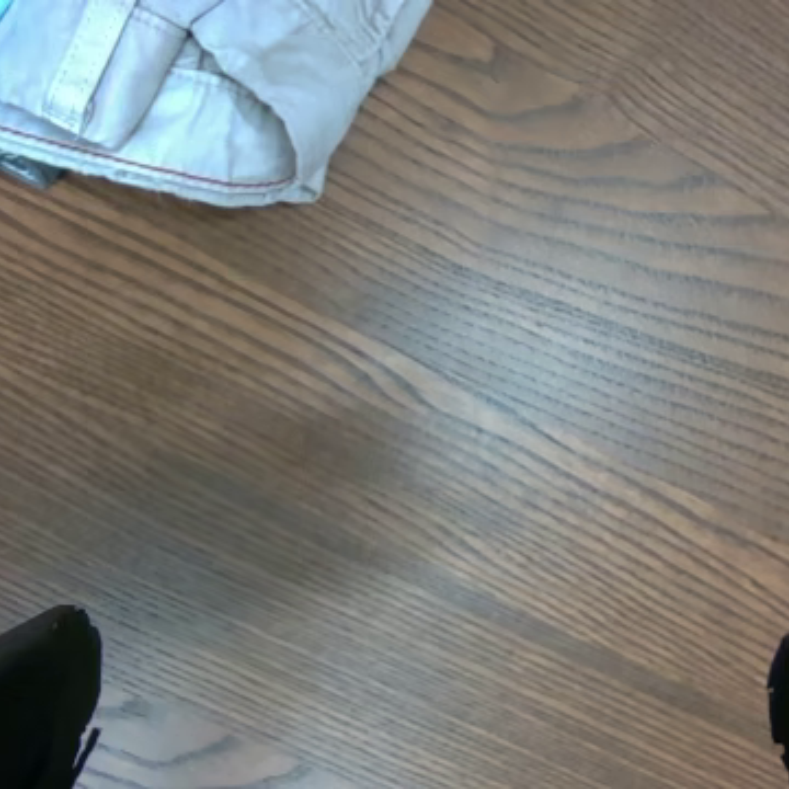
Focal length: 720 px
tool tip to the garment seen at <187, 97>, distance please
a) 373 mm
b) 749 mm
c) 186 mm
c) 186 mm
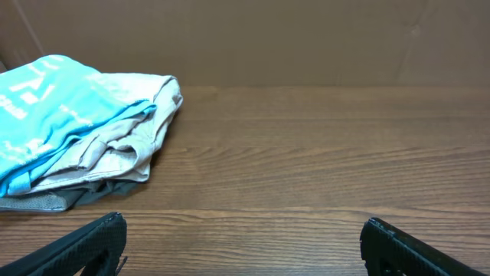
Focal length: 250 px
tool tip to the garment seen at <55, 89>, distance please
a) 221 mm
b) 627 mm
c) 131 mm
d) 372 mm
d) 372 mm
